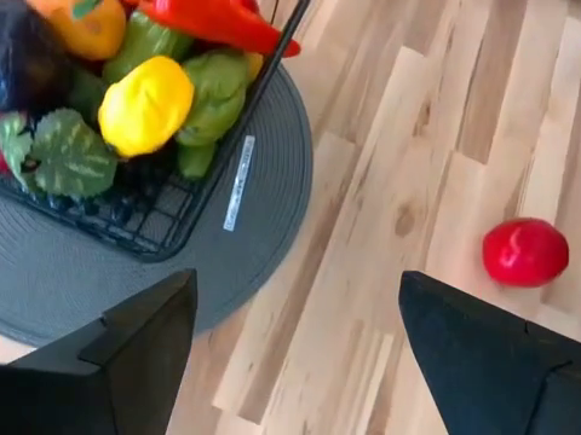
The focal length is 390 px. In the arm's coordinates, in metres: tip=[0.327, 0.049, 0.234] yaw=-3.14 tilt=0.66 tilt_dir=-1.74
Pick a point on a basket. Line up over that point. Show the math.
Basket: pixel (141, 218)
Where the gripper would land: (247, 324)
Error right in the picture: about -0.097 m
Error up in the picture: about 0.089 m
Picture right, in the arm's axes = (cos(yaw), sin(yaw)) = (cos(-3.14), sin(-3.14)) = (-1.000, -0.002)
Picture up, in the arm's axes = (-sin(yaw), cos(yaw)) = (0.002, -1.000)
Move = error right * picture right + error up * picture up = -0.097 * (-1.000, -0.002) + 0.089 * (0.002, -1.000) = (0.097, -0.089) m
New position = tip + move = (0.327, 0.049) + (0.097, -0.089) = (0.424, -0.040) m
Length of the move = sqrt(0.097^2 + (-0.089)^2) = 0.132 m
Lined up before moving (within 0.02 m)? 0.132 >= 0.02, so no
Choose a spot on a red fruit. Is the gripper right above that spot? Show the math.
Red fruit: pixel (525, 251)
Where the gripper would land: (247, 324)
Error right in the picture: about 0.240 m
Error up in the picture: about 0.061 m
Picture right, in the arm's axes = (cos(yaw), sin(yaw)) = (cos(-3.14), sin(-3.14)) = (-1.000, -0.002)
Picture up, in the arm's axes = (-sin(yaw), cos(yaw)) = (0.002, -1.000)
Move = error right * picture right + error up * picture up = 0.240 * (-1.000, -0.002) + 0.061 * (0.002, -1.000) = (-0.240, -0.061) m
New position = tip + move = (0.327, 0.049) + (-0.240, -0.061) = (0.087, -0.012) m
Length of the move = sqrt((-0.240)^2 + (-0.061)^2) = 0.248 m
Lined up (within 0.02 m)? 0.248 >= 0.02, so no
